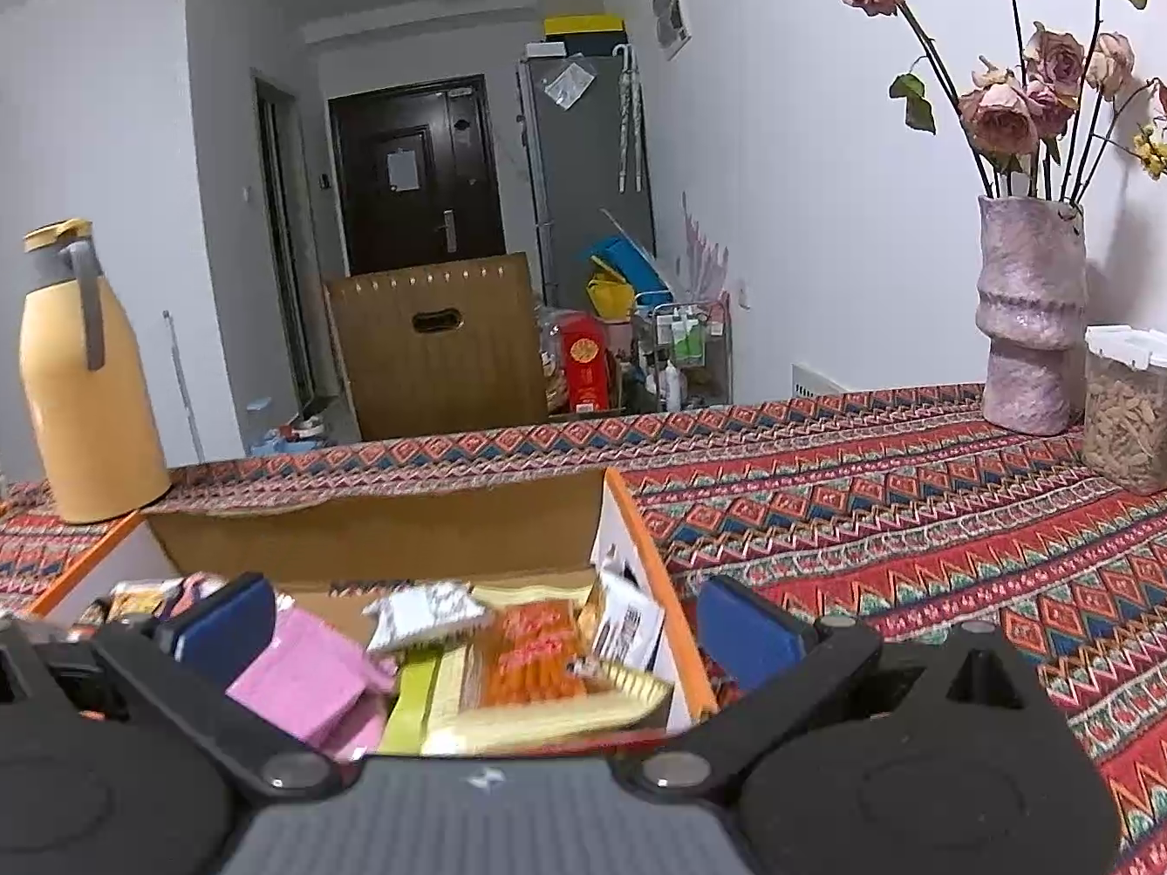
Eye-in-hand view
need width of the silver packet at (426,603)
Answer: The real width of the silver packet at (426,603) is roughly 51 mm.
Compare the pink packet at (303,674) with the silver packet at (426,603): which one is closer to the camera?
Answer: Comparing how far the pink packet at (303,674) and the silver packet at (426,603) are from the camera, the nearer is the pink packet.
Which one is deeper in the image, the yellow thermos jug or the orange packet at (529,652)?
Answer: For the orange packet at (529,652) versus the yellow thermos jug, the deeper object is the yellow thermos jug.
